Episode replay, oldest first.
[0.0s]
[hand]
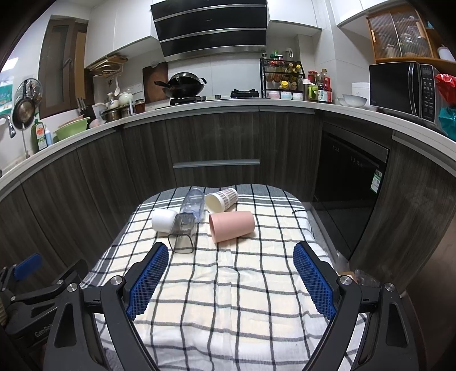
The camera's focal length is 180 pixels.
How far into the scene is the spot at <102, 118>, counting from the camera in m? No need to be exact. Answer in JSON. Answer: {"answer_m": 1.27}
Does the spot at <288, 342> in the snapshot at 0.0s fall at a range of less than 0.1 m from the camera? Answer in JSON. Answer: {"answer": false}
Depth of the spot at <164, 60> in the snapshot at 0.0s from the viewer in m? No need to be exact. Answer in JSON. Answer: {"answer_m": 1.19}
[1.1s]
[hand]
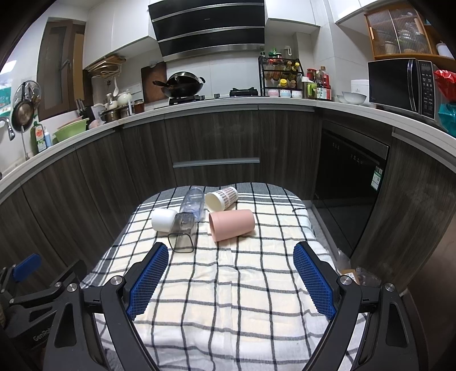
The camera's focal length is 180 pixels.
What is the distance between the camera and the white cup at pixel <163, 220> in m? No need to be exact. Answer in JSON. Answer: {"answer_m": 0.45}
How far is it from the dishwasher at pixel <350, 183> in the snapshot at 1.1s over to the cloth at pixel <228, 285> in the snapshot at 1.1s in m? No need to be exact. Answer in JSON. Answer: {"answer_m": 0.71}
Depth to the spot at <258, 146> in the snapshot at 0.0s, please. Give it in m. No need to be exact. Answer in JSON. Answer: {"answer_m": 1.07}
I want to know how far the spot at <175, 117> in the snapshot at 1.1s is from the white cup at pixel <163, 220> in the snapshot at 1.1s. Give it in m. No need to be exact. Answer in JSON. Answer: {"answer_m": 0.80}
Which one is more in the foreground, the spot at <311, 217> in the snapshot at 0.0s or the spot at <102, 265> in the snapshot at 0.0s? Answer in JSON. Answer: {"answer": "spot at <102, 265> in the snapshot at 0.0s"}
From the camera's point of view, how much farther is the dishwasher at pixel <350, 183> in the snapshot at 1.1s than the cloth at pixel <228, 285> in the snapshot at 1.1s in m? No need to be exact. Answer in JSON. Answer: {"answer_m": 0.36}
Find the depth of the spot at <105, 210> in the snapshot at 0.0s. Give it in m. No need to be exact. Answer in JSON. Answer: {"answer_m": 0.93}
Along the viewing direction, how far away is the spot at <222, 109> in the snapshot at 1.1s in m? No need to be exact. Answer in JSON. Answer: {"answer_m": 0.96}
